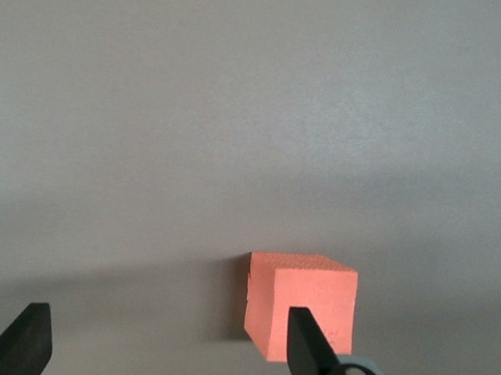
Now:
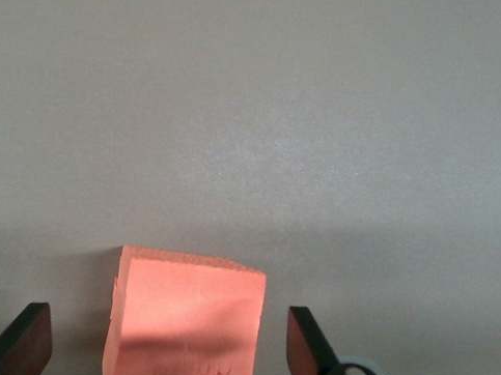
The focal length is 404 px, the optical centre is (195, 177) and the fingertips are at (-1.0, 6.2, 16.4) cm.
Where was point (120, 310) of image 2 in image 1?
[266, 299]
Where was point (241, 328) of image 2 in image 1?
[343, 306]
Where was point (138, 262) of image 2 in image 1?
[280, 271]
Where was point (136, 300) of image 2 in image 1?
[279, 294]
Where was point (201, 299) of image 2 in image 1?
[318, 290]
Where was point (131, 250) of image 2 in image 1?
[260, 255]
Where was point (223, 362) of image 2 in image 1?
[333, 326]
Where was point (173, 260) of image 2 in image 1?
[297, 266]
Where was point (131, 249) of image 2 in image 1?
[260, 254]
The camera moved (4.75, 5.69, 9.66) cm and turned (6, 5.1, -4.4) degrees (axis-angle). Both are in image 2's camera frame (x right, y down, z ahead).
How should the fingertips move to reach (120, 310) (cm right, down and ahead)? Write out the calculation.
In image 1: (266, 299)
Lens distortion: small
With the camera's turn undone = (266, 299) rotated by (-6, -5.1, 4.4) degrees = (220, 349)
Parallax in x = 220 - 120 = 100 px
Pixels from centre = 220 - 195 = 25 px
Depth = (focal length * move right - pixels from centre * move ahead) / parallax = (404 * 4.75 - 25 * 9.66) / 100 = (1919 - 241.5) / 100 = 1677.5 / 100 = 16.8 cm
Right of the camera = (x - centre x) * depth / focal length = (120 - 195) * 16.8 / 404 = -3.1 cm
Down from the camera = (y - centre y) * depth / focal length = (310 - 177) * 16.8 / 404 = 5.5 cm
From the fingertips = (right, down, depth) - fingertips = (-3.1, 5.5, 16.8) - (-1.0, 6.2, 16.4) = (-2.1, -0.7, 0.4) cm
Between the fingers? maybe
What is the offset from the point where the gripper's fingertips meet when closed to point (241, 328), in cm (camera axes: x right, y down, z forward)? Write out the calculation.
In image 1: (343, 306)
Lens distortion: small
With the camera's turn undone = (343, 306) rotated by (-6, -5.1, 4.4) degrees = (297, 360)
Parallax in x = 297 - 241 = 56 px
Pixels from centre = 297 - 195 = 102 px
Depth = (focal length * move right - pixels from centre * move ahead) / parallax = (404 * 4.75 - 102 * 9.66) / 56 = (1919 - 985.32) / 56 = 933.68 / 56 = 16.7 cm
Right of the camera = (x - centre x) * depth / focal length = (241 - 195) * 16.7 / 404 = 1.9 cm
Down from the camera = (y - centre y) * depth / focal length = (328 - 177) * 16.7 / 404 = 6.2 cm
From the fingertips = (right, down, depth) - fingertips = (1.9, 6.2, 16.7) - (-1.0, 6.2, 16.4) = (2.9, 0.0, 0.3) cm
Between the fingers? maybe
